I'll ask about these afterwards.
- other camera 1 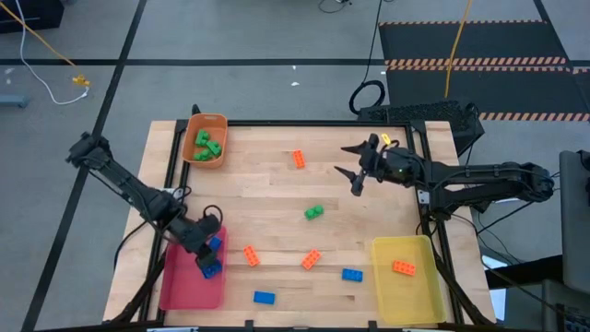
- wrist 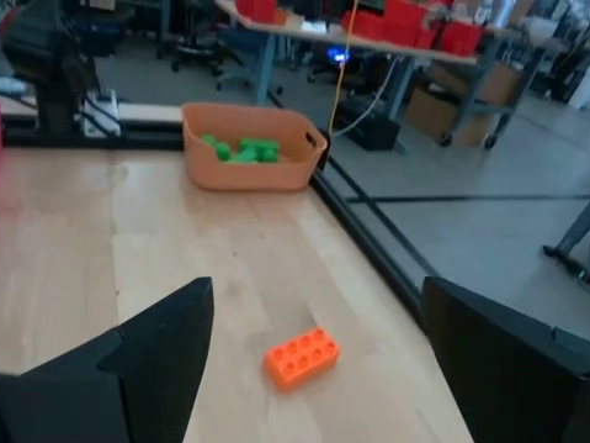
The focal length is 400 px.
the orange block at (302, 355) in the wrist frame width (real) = 3.6 cm
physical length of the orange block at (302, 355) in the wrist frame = 6.6 cm
